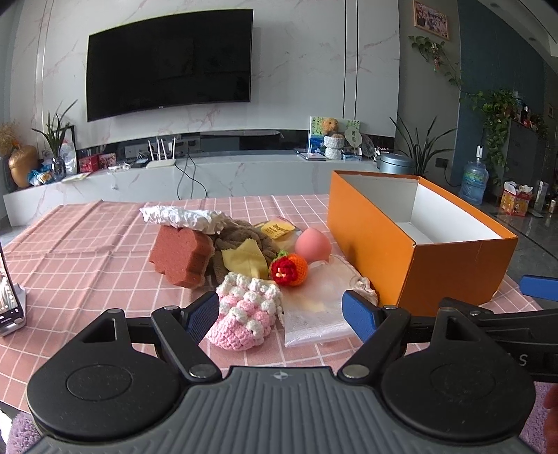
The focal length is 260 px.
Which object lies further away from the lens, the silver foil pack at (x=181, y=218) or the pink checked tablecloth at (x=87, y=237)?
The pink checked tablecloth is deeper.
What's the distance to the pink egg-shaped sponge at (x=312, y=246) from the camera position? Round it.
The depth is 35 cm.
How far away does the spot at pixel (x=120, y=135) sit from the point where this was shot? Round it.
It's about 153 cm away.
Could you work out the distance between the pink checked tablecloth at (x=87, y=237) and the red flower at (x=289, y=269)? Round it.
approx 45 cm
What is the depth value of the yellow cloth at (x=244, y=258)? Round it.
Approximately 33 cm.
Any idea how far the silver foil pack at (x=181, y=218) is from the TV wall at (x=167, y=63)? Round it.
That's roughly 157 cm.
